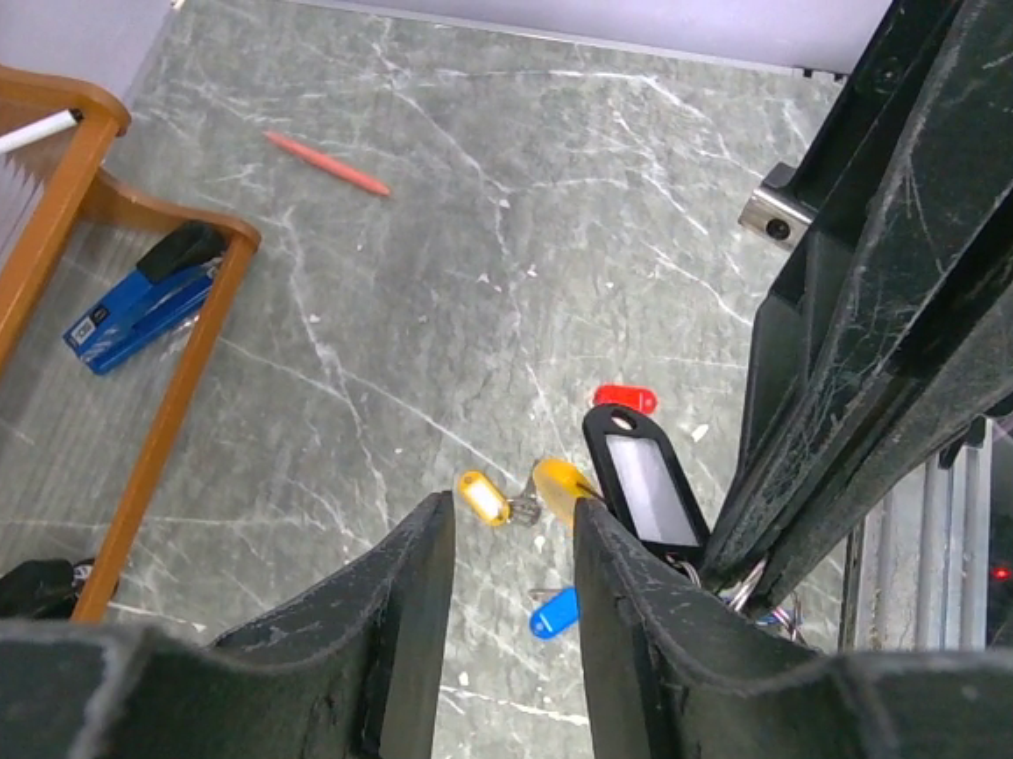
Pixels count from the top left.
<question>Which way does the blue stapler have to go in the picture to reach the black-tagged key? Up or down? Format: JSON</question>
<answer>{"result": "down"}</answer>
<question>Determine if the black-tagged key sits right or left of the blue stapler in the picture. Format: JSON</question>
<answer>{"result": "right"}</answer>
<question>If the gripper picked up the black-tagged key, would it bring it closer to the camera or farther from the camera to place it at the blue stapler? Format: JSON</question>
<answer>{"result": "farther"}</answer>
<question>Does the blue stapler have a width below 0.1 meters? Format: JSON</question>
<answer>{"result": true}</answer>
